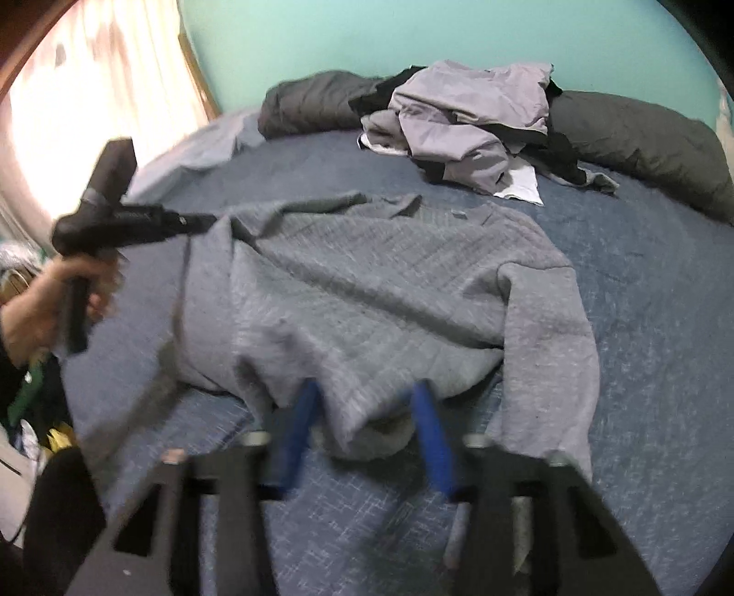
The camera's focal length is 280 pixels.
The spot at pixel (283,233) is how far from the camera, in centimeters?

24.7

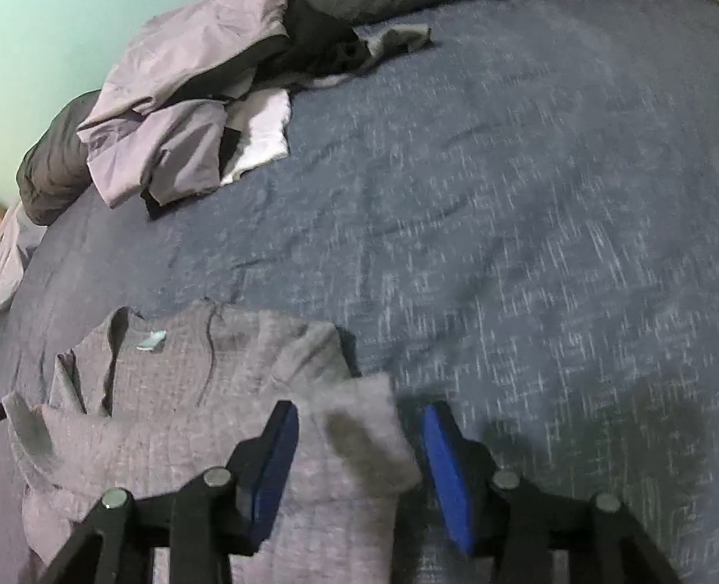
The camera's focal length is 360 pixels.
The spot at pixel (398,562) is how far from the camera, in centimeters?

13.0

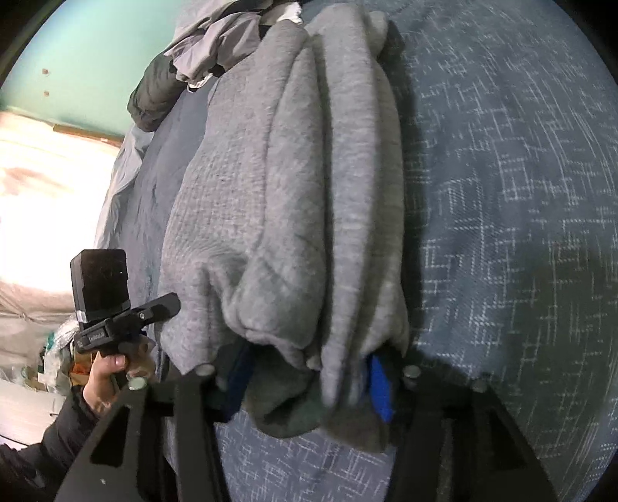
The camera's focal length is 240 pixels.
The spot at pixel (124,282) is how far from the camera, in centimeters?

22.9

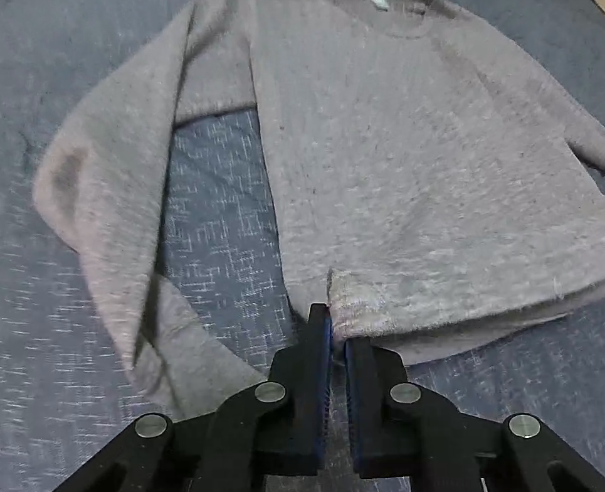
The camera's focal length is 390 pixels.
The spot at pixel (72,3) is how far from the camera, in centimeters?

35.3

